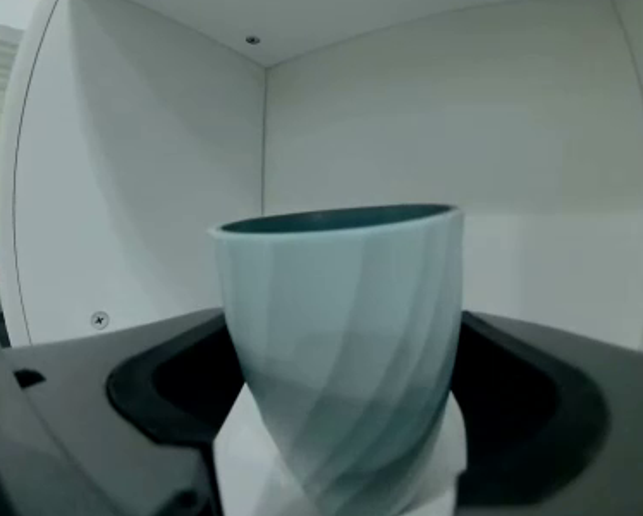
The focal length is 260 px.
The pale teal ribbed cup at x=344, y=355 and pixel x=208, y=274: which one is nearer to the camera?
pale teal ribbed cup at x=344, y=355
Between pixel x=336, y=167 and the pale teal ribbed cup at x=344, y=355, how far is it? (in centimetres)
21.1
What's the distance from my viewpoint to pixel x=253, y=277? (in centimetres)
5.5
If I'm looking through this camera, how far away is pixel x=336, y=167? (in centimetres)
23.8
